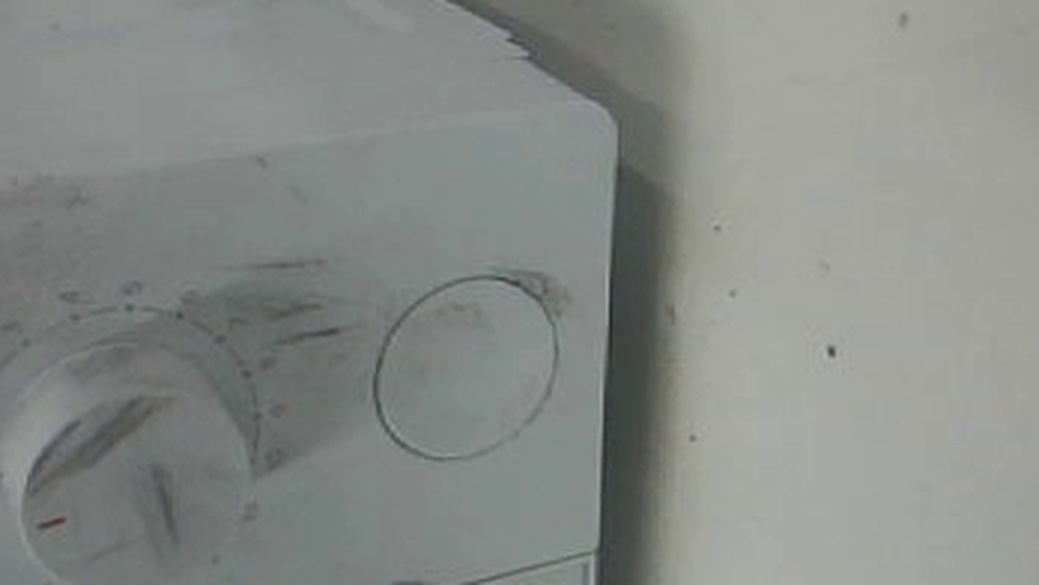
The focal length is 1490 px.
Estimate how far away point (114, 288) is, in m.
0.23
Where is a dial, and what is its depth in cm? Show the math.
Pixel: (120, 449)
Edges: (84, 350), (170, 579)
Size in the image = √((170 − 84)² + (579 − 350)²) = 245 px
Real size ≈ 3.9 cm
Depth = focal length × real size ÷ size in the image = 1490 × 3.9 ÷ 245 = 23.7 cm
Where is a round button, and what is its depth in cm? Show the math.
Pixel: (467, 374)
Edges: (396, 438), (535, 298)
Size in the image = √((535 − 396)² + (438 − 298)²) = 197 px
Real size ≈ 3.5 cm
Depth = focal length × real size ÷ size in the image = 1490 × 3.5 ÷ 197 = 26.5 cm
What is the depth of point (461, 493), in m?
0.28
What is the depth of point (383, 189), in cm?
24.6
